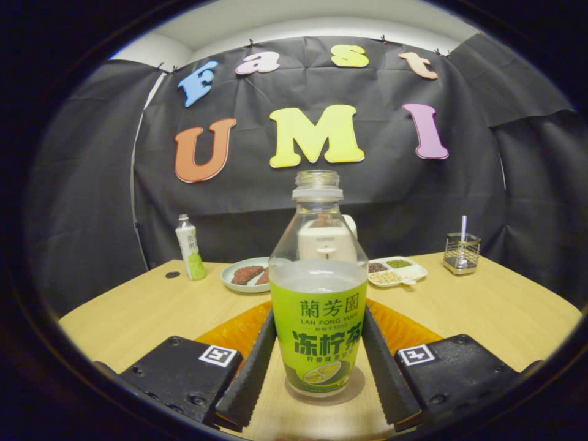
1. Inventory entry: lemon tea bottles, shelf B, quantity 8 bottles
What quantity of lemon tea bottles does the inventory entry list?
The entry lists 8 bottles of lemon tea.
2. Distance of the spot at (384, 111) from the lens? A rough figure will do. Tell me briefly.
Roughly 0.59 meters from the viewpoint.
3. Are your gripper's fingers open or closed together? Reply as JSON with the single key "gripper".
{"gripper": "open"}
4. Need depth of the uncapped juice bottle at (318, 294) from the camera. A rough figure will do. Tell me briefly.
Looks like 0.09 meters.
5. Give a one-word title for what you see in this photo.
Tabletop
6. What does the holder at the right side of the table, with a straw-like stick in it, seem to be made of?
Dark metal mesh
